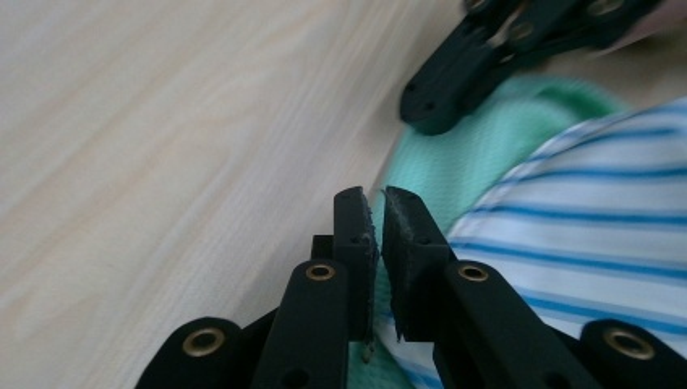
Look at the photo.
1. Determine whether point (28, 151) is positioned at a distance of less than 0.07 meters from the camera.
no
2. Relative to point (457, 86), how far back does point (185, 64) sit?
By about 0.051 meters.
3. Estimate, in the real 3D scene, the distance from point (28, 151) to point (355, 143).
Roughly 0.145 meters in a straight line.
4. Could you estimate how far point (182, 273) is from the camera?
That's 0.134 meters.
5. I want to know how far point (130, 260) is from point (182, 273).
approx 0.021 meters
6. point (130, 260) or point (530, 276) nearer to camera
Point (530, 276).
